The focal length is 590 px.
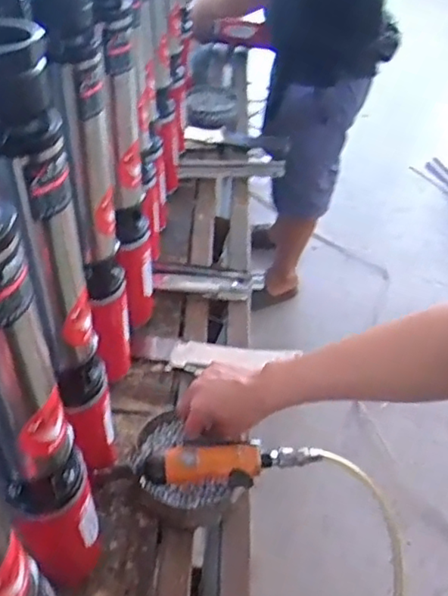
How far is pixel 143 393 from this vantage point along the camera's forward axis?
838mm

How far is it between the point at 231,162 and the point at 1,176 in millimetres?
896

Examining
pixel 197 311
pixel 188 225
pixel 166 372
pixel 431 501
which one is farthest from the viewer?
pixel 431 501

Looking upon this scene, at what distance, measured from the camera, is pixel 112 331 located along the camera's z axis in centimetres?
77.9

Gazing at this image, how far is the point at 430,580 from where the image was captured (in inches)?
58.75

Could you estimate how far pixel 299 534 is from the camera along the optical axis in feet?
5.289

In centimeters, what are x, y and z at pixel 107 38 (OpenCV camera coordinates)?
(-12.4, -27.6, 62.2)

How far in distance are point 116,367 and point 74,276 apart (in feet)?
1.066

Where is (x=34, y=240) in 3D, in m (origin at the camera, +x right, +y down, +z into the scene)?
(-0.150, -0.045, 0.463)

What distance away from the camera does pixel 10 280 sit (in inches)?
13.93

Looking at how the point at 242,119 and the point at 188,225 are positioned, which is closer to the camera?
the point at 188,225

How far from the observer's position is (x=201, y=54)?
1826 millimetres

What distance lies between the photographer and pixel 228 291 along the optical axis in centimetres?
98.5

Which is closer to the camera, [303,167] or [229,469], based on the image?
[229,469]

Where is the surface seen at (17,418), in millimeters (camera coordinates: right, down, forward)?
(-160, 93, 451)

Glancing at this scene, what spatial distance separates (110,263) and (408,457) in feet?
4.359

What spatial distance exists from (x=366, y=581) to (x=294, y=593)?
19.9 centimetres

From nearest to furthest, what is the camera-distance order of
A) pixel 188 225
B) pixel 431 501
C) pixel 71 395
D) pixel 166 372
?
pixel 71 395, pixel 166 372, pixel 188 225, pixel 431 501

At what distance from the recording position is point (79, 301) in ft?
1.770

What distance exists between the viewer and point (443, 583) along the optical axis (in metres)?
1.489

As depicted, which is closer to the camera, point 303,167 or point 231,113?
point 231,113

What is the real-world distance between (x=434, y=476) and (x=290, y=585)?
0.534 meters

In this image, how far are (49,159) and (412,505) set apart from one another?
5.186 feet
